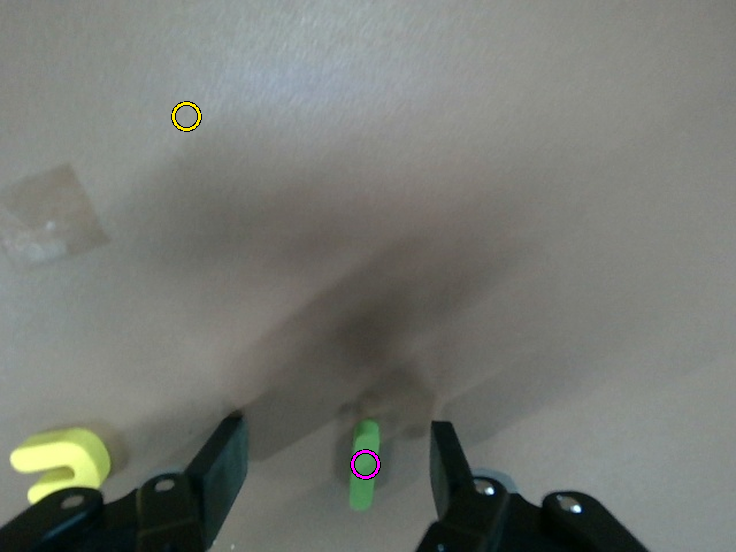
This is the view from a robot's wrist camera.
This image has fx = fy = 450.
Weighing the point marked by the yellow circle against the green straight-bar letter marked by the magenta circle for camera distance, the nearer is the point marked by the yellow circle.
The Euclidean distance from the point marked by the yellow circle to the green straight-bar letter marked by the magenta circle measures 12.3 cm.
